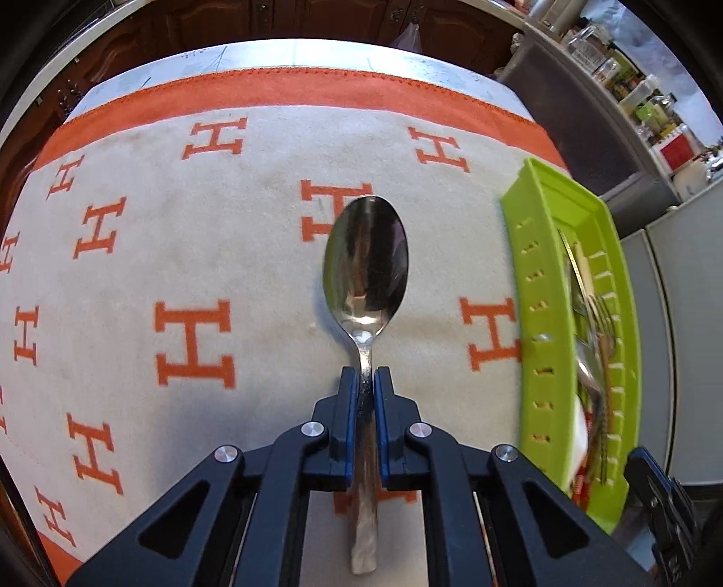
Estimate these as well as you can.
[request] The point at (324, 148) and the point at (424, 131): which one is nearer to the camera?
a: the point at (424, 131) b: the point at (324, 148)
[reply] b
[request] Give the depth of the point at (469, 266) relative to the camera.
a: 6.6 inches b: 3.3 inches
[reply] a
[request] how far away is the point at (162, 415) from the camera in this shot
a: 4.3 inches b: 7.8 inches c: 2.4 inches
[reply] a
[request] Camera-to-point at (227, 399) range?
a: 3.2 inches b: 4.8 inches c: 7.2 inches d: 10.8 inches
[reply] b
